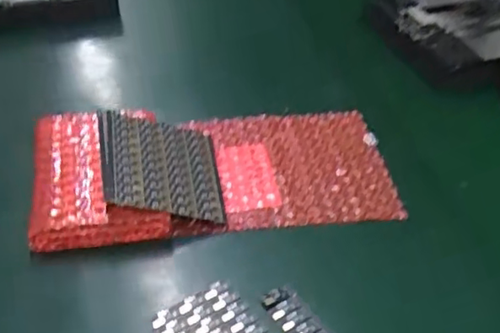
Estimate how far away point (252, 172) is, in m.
0.446
